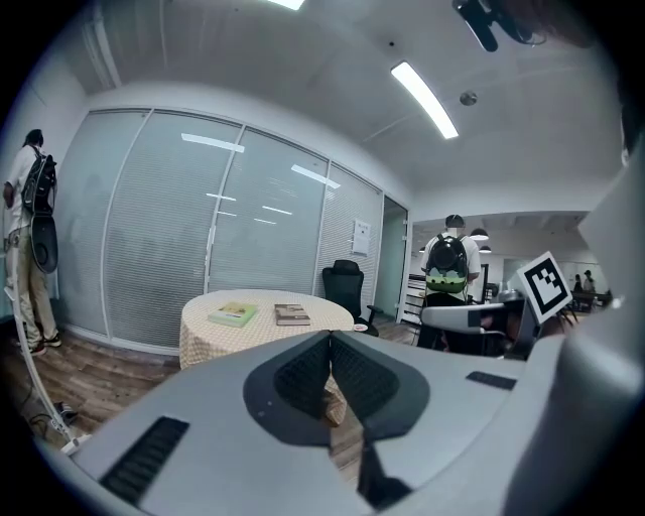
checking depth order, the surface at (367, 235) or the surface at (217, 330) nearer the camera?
surface at (217, 330)
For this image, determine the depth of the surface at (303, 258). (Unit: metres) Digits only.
1.64
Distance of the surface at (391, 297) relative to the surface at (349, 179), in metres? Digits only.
2.30
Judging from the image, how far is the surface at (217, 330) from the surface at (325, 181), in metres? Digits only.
1.80
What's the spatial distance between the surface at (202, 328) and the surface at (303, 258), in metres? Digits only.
1.23
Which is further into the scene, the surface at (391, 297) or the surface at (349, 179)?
surface at (391, 297)
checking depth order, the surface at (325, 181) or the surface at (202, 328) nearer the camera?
surface at (202, 328)
